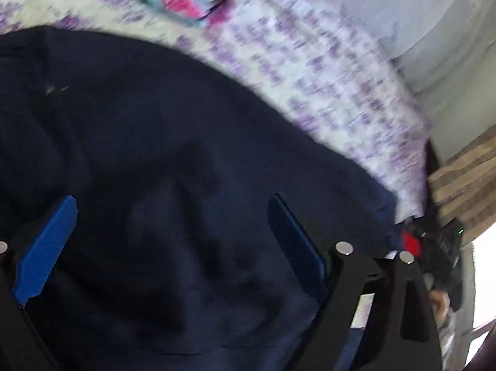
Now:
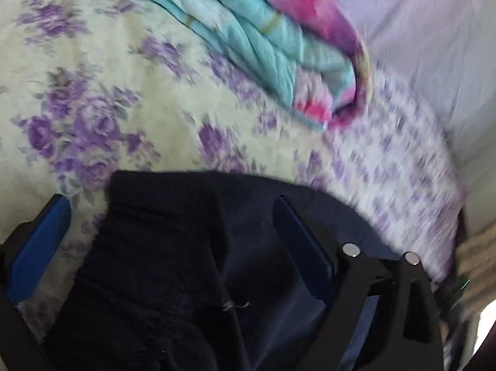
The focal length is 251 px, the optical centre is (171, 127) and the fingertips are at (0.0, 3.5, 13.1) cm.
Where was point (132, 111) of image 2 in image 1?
[16, 13]
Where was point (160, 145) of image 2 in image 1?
[30, 25]
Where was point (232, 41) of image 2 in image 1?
out of view
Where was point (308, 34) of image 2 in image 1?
out of view
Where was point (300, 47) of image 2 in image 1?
out of view
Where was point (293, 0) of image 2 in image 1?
out of view
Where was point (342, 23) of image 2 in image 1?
out of view
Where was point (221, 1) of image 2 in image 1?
out of view
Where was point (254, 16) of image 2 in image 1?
out of view
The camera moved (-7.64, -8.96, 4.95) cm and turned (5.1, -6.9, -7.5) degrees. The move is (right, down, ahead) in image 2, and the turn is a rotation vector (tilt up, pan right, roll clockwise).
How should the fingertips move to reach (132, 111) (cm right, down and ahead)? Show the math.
Match in image 1: (16, 13)
Lens distortion: too large to triangulate
Depth by eye: about 14.1 cm
Right of the camera = (x - centre x) * depth / focal length = (132 - 171) * 14.1 / 251 = -2.2 cm
Down from the camera = (y - centre y) * depth / focal length = (111 - 127) * 14.1 / 251 = -0.9 cm
Offset = (right, down, depth) - fingertips = (-2.2, -0.9, 14.1) - (0.0, 3.5, 13.1) = (-2.2, -4.4, 1.0) cm
Between the fingers? no
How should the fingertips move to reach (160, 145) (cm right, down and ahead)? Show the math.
Match in image 1: (30, 25)
Lens distortion: too large to triangulate
Depth by eye: about 13.7 cm
Right of the camera = (x - centre x) * depth / focal length = (160 - 171) * 13.7 / 251 = -0.6 cm
Down from the camera = (y - centre y) * depth / focal length = (145 - 127) * 13.7 / 251 = 1.0 cm
Offset = (right, down, depth) - fingertips = (-0.6, 1.0, 13.7) - (0.0, 3.5, 13.1) = (-0.6, -2.5, 0.6) cm
Between the fingers? no
